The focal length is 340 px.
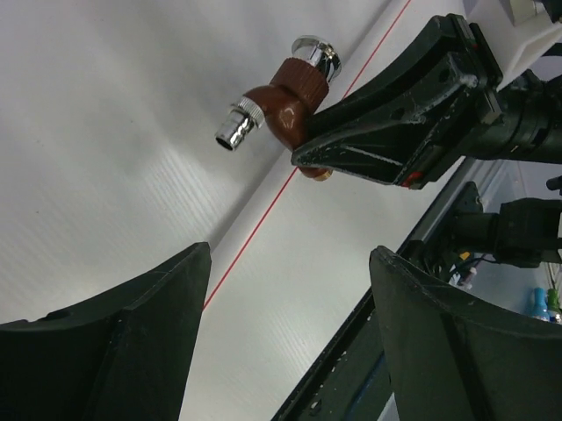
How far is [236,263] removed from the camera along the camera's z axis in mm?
308

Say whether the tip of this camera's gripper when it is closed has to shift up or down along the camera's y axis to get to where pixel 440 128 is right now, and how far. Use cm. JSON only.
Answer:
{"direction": "up", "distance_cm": 7.0}

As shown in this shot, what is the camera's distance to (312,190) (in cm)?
36.3

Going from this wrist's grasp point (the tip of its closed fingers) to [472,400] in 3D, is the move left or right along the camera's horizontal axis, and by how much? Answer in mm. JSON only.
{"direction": "right", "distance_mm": 35}

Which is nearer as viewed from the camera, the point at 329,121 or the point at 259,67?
the point at 329,121

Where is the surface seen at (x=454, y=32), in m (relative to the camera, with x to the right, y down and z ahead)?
(0.099, -0.105, 0.198)

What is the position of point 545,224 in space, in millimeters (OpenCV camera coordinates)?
(323, 16, 421)

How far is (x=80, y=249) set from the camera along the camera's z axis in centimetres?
23.1

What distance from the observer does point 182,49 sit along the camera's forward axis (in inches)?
10.71

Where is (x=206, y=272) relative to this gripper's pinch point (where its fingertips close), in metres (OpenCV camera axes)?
(-0.035, 0.007, -0.002)

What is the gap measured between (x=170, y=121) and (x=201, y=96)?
0.118 feet

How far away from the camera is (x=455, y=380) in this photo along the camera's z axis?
0.232 ft

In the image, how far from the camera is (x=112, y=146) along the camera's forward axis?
243mm

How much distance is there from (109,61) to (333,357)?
14.14 inches

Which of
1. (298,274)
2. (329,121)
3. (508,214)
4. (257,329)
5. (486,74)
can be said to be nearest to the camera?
(486,74)

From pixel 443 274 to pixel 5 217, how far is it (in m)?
0.525

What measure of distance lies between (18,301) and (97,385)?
0.195 m

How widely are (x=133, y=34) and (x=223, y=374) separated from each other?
0.286 metres

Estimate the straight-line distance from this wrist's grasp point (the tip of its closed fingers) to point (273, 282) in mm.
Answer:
193

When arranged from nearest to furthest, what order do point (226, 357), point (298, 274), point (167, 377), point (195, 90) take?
point (167, 377)
point (195, 90)
point (226, 357)
point (298, 274)

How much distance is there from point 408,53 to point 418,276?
0.545 ft

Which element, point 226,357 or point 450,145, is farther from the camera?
point 226,357

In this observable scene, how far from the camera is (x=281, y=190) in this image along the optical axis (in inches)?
13.11

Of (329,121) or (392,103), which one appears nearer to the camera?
(392,103)

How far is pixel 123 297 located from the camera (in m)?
0.088

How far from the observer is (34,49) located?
8.39 inches

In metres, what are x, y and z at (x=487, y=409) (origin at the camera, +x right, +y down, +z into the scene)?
(0.038, 0.037, 0.063)
